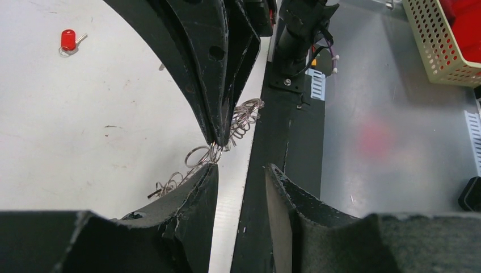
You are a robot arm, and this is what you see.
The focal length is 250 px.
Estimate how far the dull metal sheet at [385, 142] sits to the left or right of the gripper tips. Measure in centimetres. right: 28.0
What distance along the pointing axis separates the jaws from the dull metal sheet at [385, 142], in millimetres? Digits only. 222
